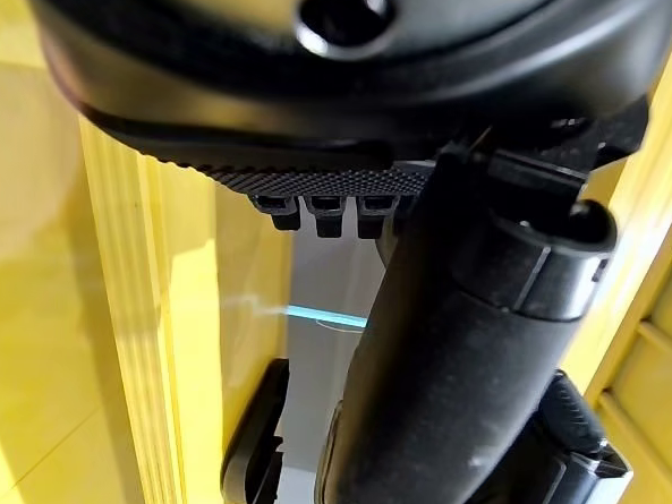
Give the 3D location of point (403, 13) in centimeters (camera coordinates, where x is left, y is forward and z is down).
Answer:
(-0.8, 4.0, -2.8)

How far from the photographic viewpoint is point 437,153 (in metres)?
0.062

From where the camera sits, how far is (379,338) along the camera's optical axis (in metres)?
0.074

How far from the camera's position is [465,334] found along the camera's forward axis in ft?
0.198

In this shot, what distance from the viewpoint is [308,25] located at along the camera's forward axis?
4.4 cm

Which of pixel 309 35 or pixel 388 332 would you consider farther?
pixel 388 332

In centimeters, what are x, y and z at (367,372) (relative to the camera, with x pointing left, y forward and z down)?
(-0.7, 7.8, 2.8)

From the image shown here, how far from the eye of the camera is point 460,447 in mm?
71

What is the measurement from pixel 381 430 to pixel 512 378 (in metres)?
0.031

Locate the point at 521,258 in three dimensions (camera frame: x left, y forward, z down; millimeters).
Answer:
(-30, 53, 1)

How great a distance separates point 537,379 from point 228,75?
2.93 inches

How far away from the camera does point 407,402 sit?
0.070 metres

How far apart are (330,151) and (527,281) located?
4.1 cm

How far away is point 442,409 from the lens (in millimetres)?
67

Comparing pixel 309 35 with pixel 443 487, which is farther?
pixel 443 487

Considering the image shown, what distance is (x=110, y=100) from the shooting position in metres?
0.057

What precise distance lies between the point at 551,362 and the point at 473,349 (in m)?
0.017

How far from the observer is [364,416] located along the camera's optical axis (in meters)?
0.079

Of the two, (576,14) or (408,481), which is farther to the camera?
(408,481)

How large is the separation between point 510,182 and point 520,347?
29 millimetres
